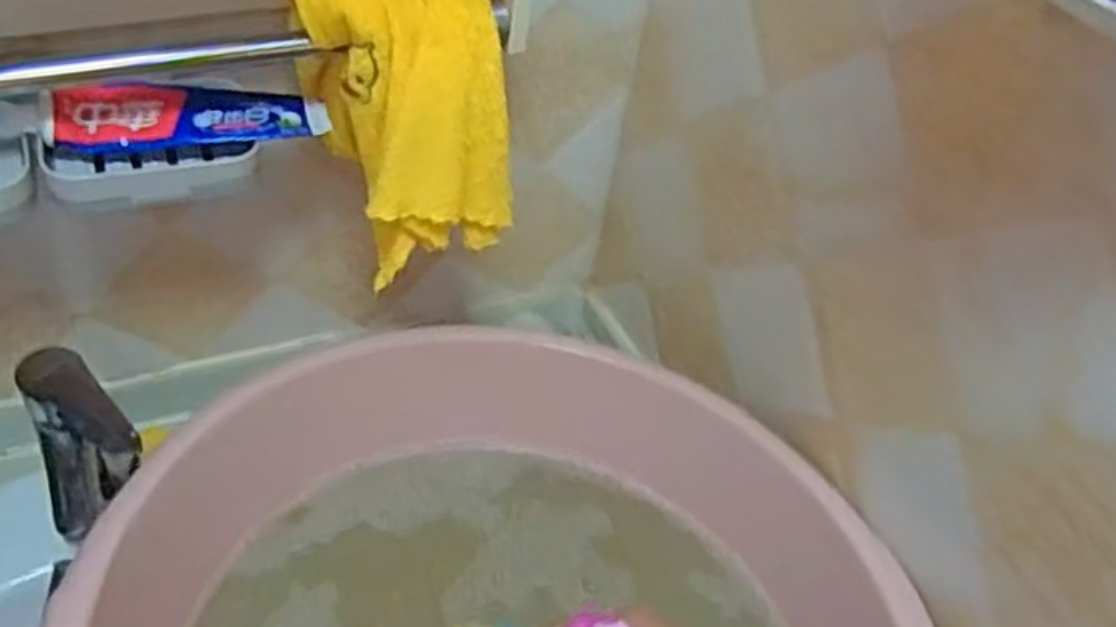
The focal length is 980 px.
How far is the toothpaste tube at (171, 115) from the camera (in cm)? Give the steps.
Edge pixels: (48, 122), (325, 111)
Real size ≈ 16.9 cm
Apparent size = √((325 − 48)² + (122 − 111)²) = 277 px
Distance = focal length × real size / apparent size = 980 × 16.9 / 277 = 59.8 cm
